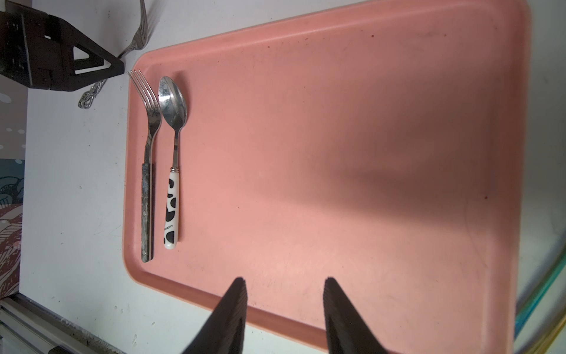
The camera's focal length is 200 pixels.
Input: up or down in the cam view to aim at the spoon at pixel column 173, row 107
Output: up
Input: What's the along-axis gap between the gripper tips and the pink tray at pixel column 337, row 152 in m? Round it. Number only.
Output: 0.10
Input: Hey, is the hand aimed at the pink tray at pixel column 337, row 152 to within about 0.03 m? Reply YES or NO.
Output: NO.
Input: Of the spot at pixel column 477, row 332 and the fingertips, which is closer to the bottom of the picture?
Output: The spot at pixel column 477, row 332.
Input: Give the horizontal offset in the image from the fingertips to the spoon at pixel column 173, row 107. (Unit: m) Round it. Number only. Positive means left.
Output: 0.13
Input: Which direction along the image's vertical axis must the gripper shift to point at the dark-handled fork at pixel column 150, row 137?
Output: up
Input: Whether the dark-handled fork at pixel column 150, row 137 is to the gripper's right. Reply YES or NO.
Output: NO.
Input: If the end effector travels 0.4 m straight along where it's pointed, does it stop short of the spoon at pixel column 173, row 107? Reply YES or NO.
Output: NO.
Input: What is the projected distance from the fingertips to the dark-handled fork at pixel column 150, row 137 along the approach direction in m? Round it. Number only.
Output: 0.18
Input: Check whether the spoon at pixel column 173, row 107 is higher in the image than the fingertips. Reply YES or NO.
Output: YES.
